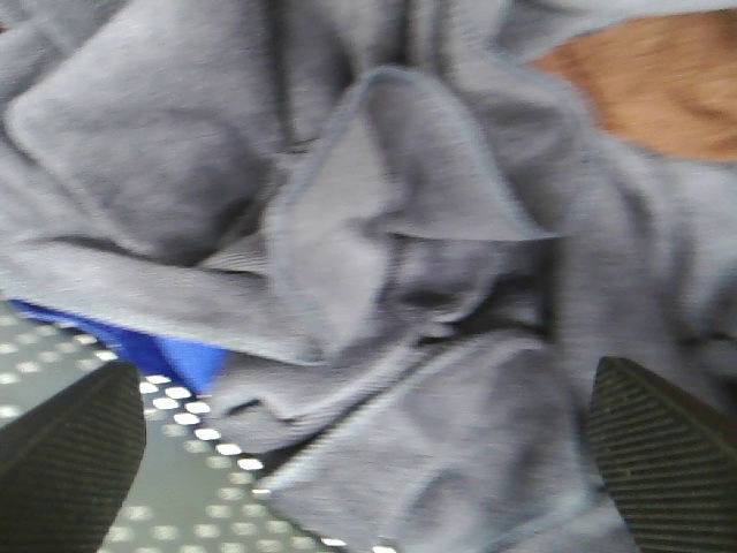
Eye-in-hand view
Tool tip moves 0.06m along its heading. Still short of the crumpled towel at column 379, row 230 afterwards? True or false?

True.

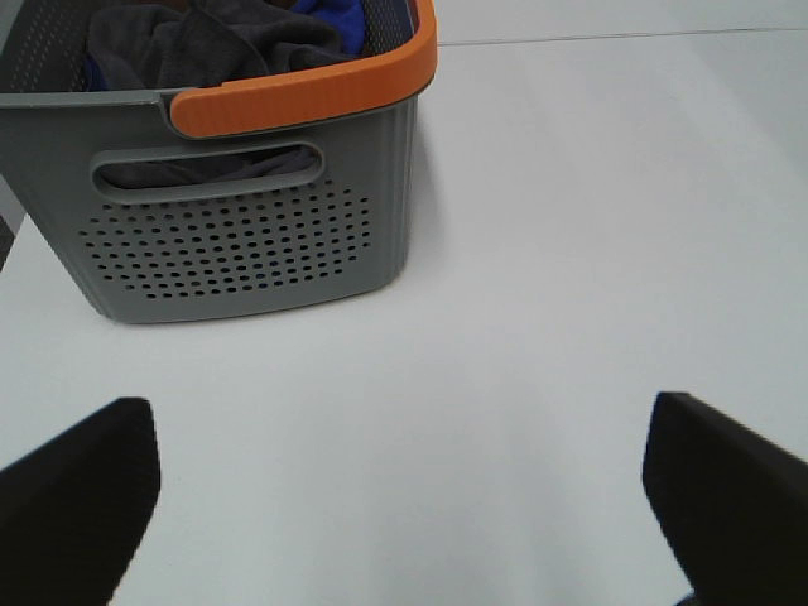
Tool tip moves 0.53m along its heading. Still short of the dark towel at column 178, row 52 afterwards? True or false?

False.

